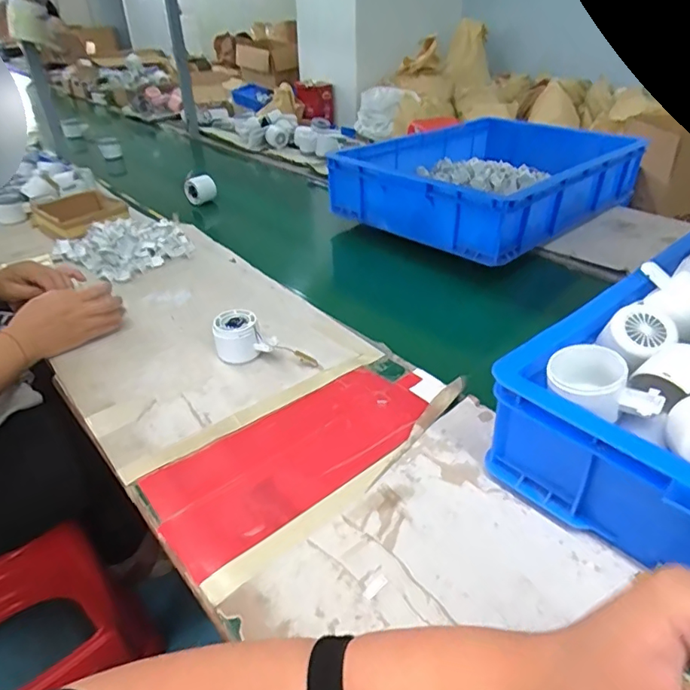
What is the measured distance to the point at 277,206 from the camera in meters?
1.38

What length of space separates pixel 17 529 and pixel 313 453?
44.5 cm

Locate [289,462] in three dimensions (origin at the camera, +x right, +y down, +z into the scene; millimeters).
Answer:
(-56, 119, 528)

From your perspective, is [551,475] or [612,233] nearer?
[551,475]

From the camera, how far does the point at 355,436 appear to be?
0.56 m

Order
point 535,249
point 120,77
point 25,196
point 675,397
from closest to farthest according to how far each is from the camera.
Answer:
1. point 675,397
2. point 535,249
3. point 25,196
4. point 120,77

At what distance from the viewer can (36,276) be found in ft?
2.64

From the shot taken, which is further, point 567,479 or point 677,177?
point 677,177

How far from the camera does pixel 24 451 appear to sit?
0.72 m

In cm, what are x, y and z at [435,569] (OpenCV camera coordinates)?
(7.4, 18.4, 42.5)

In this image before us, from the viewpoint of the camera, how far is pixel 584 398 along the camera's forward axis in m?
0.42

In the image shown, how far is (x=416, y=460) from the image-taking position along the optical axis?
0.52m

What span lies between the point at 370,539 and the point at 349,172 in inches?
28.02

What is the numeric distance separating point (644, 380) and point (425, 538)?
0.22 metres

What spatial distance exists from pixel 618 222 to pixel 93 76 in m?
1.95

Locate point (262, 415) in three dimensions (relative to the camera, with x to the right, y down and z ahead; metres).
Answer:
(-0.094, 0.081, 0.594)

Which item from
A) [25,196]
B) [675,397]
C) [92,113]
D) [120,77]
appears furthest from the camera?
[92,113]

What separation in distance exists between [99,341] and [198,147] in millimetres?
1115

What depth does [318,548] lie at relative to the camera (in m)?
0.45

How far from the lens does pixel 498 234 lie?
810 mm

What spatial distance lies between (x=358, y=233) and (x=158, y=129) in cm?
132.4

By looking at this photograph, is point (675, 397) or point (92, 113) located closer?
point (675, 397)

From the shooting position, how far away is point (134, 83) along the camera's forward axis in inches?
71.55
